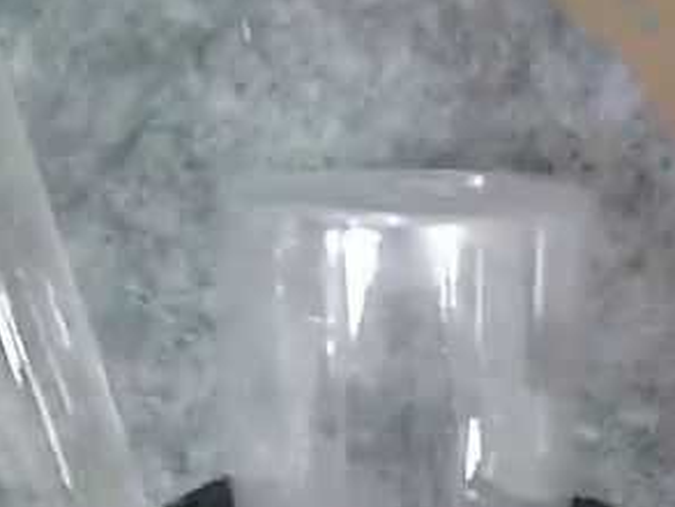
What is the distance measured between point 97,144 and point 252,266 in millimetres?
26

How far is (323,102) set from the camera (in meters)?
0.139

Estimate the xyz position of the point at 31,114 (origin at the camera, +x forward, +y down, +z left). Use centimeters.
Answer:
(14.0, -1.8, 4.0)

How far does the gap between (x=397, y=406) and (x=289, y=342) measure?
1.6 centimetres

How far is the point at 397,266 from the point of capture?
129mm

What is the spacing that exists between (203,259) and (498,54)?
48 millimetres

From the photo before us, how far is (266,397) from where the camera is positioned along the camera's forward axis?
13.5cm

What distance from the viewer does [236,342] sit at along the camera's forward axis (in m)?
0.141

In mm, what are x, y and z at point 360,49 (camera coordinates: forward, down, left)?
(139, -26, -3)

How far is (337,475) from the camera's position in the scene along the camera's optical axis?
0.132 metres

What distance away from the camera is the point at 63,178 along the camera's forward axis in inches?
5.56

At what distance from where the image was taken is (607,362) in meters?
0.144

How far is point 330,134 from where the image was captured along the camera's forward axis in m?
0.140

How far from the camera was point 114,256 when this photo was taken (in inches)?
5.62

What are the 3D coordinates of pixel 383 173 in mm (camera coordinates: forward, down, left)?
(138, -10, -6)
